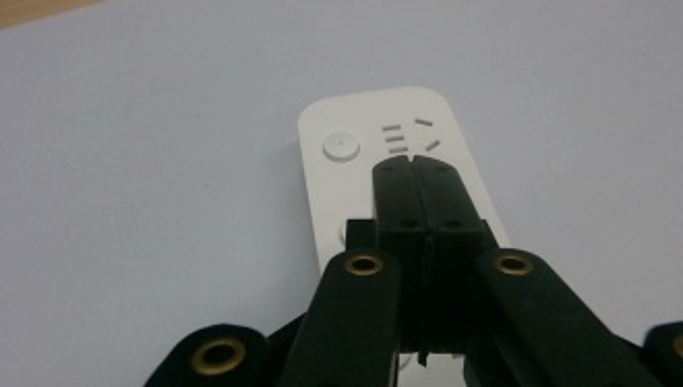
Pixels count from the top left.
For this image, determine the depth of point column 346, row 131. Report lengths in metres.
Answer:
roughly 0.190 m
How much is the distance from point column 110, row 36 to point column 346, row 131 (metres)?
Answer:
roughly 0.197 m
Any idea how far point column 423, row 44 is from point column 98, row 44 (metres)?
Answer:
roughly 0.201 m
